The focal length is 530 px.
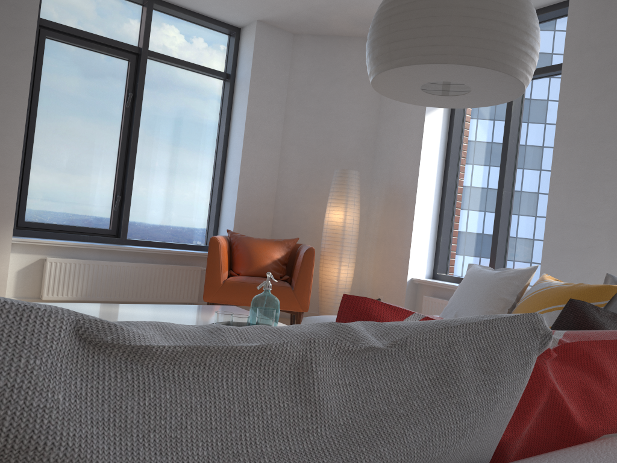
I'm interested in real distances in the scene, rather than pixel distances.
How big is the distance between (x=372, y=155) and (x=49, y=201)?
10.2 feet

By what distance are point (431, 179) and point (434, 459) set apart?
4871mm

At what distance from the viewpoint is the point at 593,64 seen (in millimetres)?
3731

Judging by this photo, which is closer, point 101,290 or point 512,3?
point 512,3

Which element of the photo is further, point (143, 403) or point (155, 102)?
point (155, 102)

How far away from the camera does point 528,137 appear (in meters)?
4.61

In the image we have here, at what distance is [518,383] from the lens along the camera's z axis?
0.44 m

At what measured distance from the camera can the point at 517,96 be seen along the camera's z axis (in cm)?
192

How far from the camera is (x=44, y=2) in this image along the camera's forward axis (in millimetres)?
4718

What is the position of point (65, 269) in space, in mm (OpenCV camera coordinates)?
(-2065, 326, 4551)

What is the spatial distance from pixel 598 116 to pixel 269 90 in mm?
3118

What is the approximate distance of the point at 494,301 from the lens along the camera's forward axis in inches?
112

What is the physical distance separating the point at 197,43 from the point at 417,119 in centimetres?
241

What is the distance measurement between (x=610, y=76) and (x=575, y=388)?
3706mm

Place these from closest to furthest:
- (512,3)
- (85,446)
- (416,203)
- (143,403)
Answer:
(85,446) → (143,403) → (512,3) → (416,203)

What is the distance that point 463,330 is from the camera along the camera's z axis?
0.44 metres

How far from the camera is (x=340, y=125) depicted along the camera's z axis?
557 cm

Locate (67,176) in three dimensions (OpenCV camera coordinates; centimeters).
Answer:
(-222, -50, 491)

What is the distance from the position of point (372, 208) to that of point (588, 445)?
498 centimetres

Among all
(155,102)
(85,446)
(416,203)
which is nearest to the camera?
(85,446)

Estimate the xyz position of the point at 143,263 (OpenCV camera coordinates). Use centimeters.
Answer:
(-152, 30, 493)

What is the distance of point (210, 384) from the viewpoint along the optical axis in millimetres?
325
